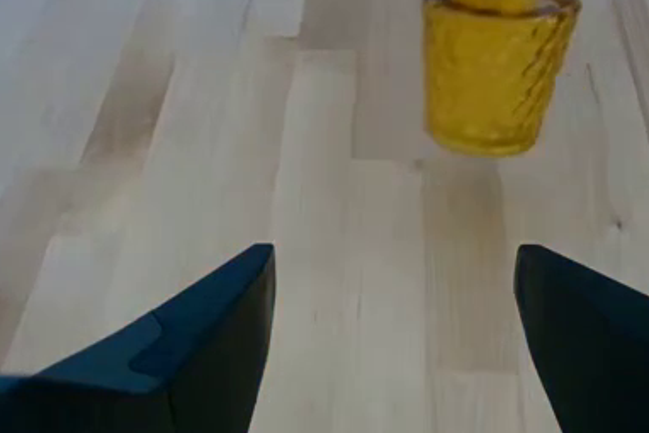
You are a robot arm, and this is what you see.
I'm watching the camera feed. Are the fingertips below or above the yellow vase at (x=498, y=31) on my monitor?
Below

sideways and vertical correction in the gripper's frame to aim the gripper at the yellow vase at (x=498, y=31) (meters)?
0.059 to the right, 0.030 up

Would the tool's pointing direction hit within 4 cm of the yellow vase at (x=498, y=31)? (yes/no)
No

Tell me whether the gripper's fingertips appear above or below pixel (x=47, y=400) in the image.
Above

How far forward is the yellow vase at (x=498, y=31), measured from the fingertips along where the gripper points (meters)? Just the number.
0.157

